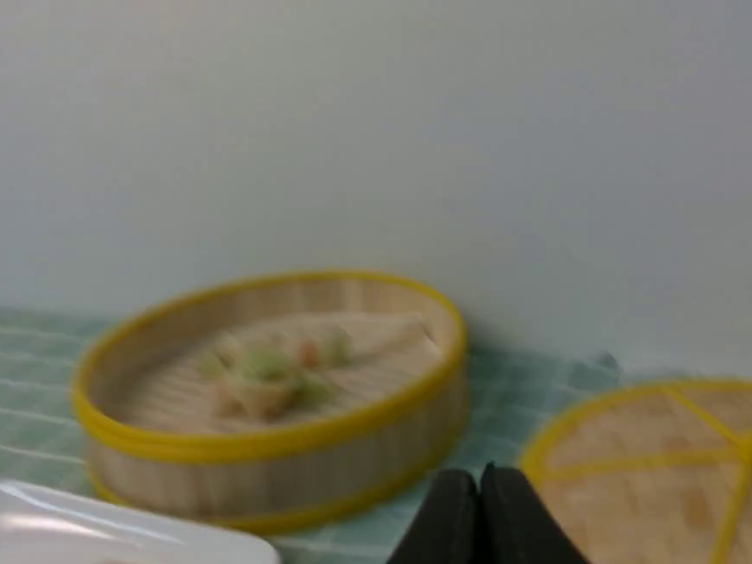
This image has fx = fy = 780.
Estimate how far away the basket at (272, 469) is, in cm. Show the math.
Actual span ≈ 23.7 cm
Opposite edges: (85, 441), (466, 365)
Span in the image = √((466 - 85)² + (441 - 365)²) = 389 px
Depth = focal length · actual span / span in the image = 780 · 23.7 / 389 = 47.5 cm
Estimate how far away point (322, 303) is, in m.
0.640
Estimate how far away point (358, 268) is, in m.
0.652
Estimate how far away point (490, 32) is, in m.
0.529
